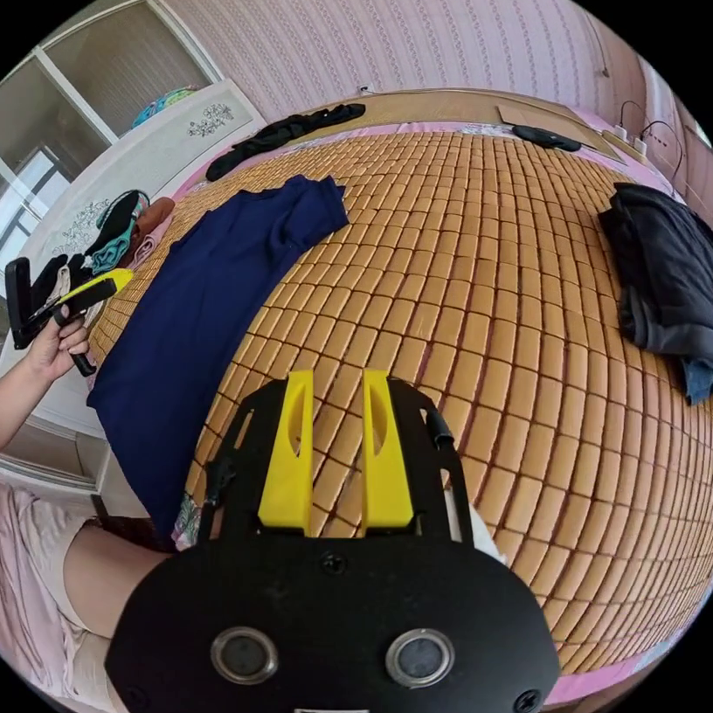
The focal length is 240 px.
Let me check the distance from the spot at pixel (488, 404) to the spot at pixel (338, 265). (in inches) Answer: ~9.6 in.
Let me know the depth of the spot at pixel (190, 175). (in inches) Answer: ~42.6 in.
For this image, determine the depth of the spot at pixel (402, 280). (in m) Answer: ~0.274 m.
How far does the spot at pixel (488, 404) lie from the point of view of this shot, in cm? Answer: ~18.7 cm.
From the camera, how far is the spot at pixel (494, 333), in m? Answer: ~0.214 m.
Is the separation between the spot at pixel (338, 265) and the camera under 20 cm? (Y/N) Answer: N.
